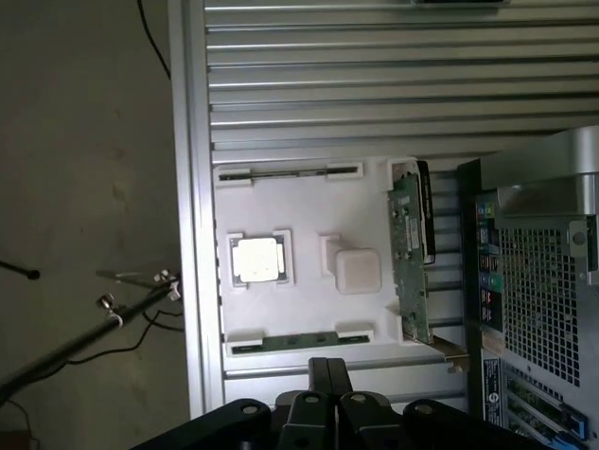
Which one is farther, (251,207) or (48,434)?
(48,434)

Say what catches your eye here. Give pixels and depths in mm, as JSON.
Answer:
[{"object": "white tray", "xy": [309, 201], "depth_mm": 383}, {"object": "ram", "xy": [281, 341], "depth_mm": 373}]

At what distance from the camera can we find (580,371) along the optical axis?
0.25 metres

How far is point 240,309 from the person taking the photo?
0.38m

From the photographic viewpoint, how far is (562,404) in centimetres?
27.1

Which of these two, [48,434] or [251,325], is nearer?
[251,325]

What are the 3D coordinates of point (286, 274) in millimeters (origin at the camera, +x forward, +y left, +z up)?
(375, 13, -50)

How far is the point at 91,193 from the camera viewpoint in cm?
123.0

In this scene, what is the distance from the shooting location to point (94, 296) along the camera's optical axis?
4.033ft

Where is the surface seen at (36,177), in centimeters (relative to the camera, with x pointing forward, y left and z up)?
(122.8, 87.6, 15.7)

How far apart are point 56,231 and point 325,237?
1.19 m

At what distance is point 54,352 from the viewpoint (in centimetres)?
39.5

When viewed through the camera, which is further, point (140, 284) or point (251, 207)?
point (140, 284)

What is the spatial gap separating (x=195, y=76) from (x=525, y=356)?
41.1 cm

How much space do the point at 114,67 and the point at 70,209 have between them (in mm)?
495

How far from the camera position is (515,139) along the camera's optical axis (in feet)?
1.32

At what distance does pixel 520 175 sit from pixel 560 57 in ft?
0.72

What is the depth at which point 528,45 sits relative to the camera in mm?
404
